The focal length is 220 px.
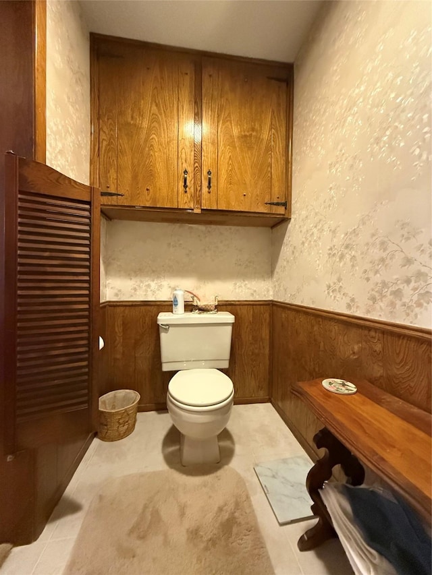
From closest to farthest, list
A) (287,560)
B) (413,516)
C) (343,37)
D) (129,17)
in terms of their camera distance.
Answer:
(413,516), (287,560), (343,37), (129,17)

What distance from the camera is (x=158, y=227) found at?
1720 mm

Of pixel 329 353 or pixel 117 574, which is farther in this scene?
pixel 329 353

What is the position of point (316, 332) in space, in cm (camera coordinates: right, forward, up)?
(56, 123, -25)

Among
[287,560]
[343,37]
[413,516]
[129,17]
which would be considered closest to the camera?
[413,516]

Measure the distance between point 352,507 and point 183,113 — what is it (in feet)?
6.86

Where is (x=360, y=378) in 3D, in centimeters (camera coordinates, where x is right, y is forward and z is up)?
(61, 95, -39)

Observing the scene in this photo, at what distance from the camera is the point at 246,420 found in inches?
62.8

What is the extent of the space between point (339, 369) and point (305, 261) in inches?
24.3

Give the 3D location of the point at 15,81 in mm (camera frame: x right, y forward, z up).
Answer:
(-755, 839, 774)

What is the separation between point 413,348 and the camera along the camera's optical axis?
0.73m

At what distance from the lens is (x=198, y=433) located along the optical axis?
111cm

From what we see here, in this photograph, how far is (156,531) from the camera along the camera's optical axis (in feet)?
2.93

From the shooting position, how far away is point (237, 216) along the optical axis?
5.09 feet

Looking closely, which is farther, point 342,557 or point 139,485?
point 139,485

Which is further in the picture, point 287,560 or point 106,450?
point 106,450

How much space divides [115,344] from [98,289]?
807mm

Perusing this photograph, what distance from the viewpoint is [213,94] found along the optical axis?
1.45m

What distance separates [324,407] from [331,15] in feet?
5.95

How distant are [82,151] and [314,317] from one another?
160 cm

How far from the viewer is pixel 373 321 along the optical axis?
87 centimetres

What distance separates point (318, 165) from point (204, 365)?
1420 millimetres

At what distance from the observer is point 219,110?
1.46 metres
